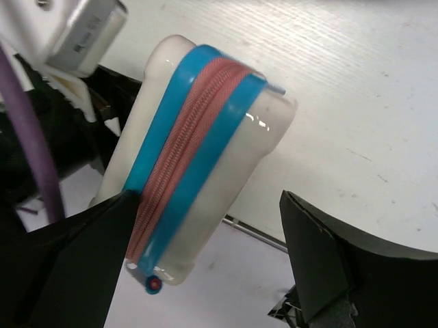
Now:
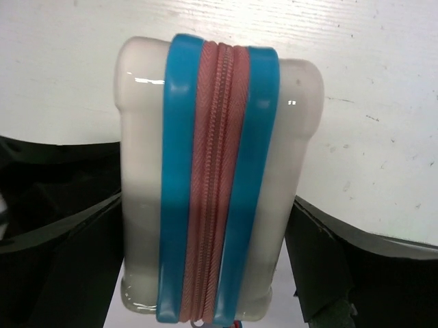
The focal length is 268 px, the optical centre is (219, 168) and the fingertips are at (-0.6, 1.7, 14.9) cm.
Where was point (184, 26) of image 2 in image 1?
[250, 56]
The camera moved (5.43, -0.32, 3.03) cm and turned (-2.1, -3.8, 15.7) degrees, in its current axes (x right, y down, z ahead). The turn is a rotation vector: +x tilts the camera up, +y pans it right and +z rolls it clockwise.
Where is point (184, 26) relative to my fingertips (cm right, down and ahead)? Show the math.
In image 1: (250, 56)
Lens distortion: small
With the camera's turn undone = (250, 56) rotated by (2.1, 3.8, -15.7) degrees = (235, 37)
Parallax in x = 235 - 184 = 51 px
Pixels from centre = 235 - 219 = 16 px
Depth = (focal length × move right - pixels from centre × move ahead) / parallax = (268 × 5.43 - 16 × 3.03) / 51 = (1455.24 - 48.48) / 51 = 1406.76 / 51 = 27.6 cm
Right of the camera ≈ -3.6 cm
Down from the camera ≈ -14.9 cm
From the fingertips = (right, down, depth) - fingertips = (-3.6, -14.9, 27.6) - (-0.6, 1.7, 14.9) = (-3.0, -16.6, 12.7) cm
Between the fingers? no
